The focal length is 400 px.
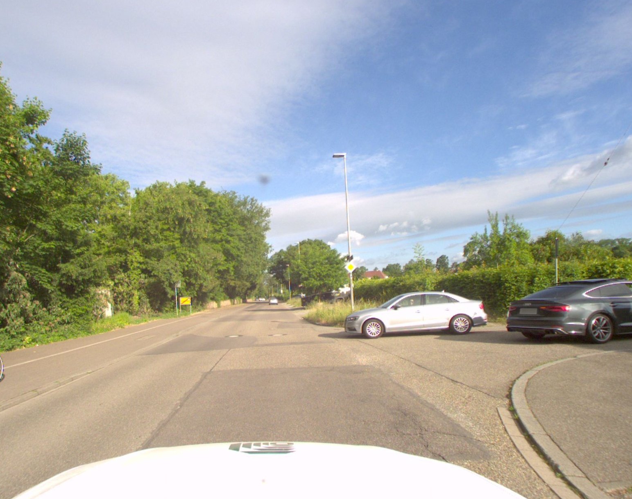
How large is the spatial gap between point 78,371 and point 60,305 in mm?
10464

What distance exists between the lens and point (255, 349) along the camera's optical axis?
1066 centimetres

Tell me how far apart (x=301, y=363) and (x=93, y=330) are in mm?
14356

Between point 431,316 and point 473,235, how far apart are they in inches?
646

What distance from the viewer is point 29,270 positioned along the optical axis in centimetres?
1476

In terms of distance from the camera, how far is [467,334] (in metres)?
12.5

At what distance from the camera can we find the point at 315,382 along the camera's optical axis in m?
6.21

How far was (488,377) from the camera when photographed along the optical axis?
6.50 meters

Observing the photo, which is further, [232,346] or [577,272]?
[577,272]

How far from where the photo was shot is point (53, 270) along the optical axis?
17055mm

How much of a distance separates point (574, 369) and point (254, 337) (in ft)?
34.6

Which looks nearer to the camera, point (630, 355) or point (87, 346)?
point (630, 355)

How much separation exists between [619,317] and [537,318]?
1.69 metres

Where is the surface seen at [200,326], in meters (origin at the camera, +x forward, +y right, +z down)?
(22.52, -6.93, 4.45)

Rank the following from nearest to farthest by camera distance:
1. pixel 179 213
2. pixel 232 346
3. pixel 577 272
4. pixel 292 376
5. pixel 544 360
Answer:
pixel 292 376
pixel 544 360
pixel 232 346
pixel 577 272
pixel 179 213

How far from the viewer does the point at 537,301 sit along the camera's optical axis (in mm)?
9671

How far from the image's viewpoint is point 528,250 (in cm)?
2783

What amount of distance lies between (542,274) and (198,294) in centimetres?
3841

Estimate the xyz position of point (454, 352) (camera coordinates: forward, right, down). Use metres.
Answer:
(9.00, 2.91, 2.23)

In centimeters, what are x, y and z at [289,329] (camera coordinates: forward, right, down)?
(1839, -135, 371)

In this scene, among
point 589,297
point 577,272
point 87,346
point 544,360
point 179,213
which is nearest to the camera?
point 544,360

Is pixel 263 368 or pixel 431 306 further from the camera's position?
pixel 431 306

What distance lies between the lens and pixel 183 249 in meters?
37.4
